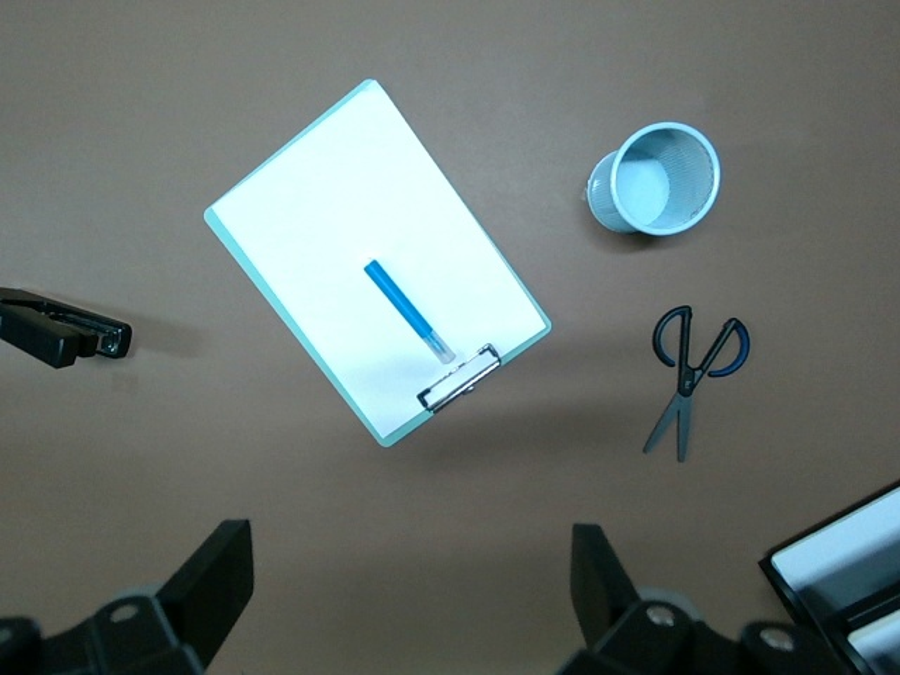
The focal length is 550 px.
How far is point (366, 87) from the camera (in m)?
0.531
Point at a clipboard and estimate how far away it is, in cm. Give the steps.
Location: (352, 196)
Opposite edges: (287, 145), (470, 389)
Span in the image = sqrt((470 - 287)^2 + (389 - 145)^2) = 305 px
True span: about 30.8 cm
Distance = focal length * true span / span in the image = 550 * 30.8 / 305 = 55.5 cm
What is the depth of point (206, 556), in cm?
12.7
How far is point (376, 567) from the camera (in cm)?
60.3
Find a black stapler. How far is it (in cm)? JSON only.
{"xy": [48, 329], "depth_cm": 49.3}
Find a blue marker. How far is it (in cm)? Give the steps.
Location: (376, 273)
Opposite edges: (368, 263), (449, 361)
Span in the image = sqrt((449 - 368)^2 + (361 - 263)^2) = 127 px
True span: about 12.8 cm
Distance = focal length * true span / span in the image = 550 * 12.8 / 127 = 55.4 cm
